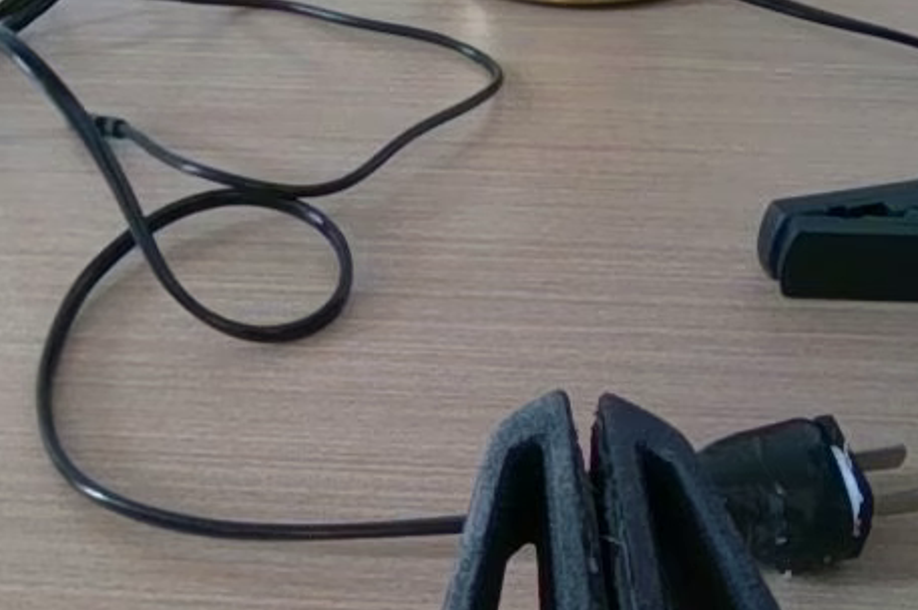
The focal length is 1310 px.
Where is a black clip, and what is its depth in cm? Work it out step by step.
Location: (866, 243)
Endpoints: (890, 185), (890, 299)
Apparent span = 299 - 185 = 114 px
Physical span ~ 3.0 cm
Depth = focal length * physical span / apparent span = 1310 * 3.0 / 114 = 34.5 cm
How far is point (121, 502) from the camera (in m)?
0.28
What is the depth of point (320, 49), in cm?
44.0
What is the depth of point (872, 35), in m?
0.44
